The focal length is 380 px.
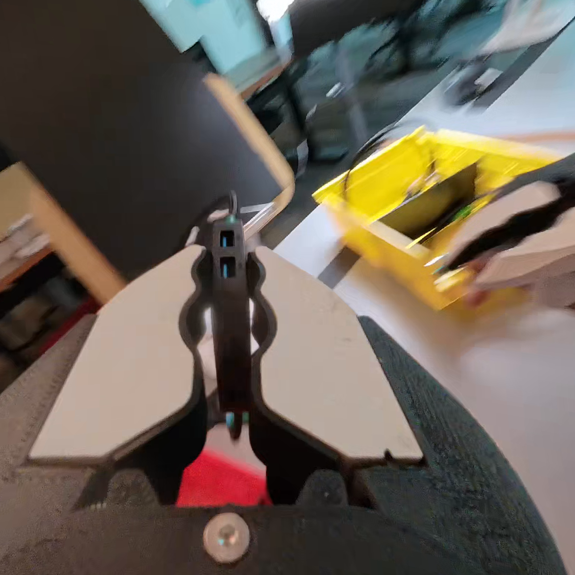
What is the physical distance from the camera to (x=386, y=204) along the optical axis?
2.465 ft

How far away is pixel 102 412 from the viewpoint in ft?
0.219

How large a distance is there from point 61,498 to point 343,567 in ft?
0.134

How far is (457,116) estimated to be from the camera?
88.8 centimetres

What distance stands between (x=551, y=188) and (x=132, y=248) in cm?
43.2

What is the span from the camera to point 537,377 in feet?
1.445

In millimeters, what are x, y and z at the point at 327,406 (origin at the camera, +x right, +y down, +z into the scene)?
(7, 23, 75)

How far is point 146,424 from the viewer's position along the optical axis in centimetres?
6.6

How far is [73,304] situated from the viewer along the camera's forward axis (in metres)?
1.986

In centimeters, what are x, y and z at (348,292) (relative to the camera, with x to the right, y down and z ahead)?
(9.1, 0.6, 62.8)

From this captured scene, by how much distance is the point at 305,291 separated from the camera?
10.6 cm

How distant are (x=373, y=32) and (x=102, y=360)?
5616mm

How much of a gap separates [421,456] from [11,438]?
0.070 metres

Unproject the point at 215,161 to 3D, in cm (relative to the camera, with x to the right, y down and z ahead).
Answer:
(-10.8, -18.7, 54.5)

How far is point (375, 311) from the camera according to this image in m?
0.579

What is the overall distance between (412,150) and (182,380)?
2.427 ft

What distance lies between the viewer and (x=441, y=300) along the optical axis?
51.3cm
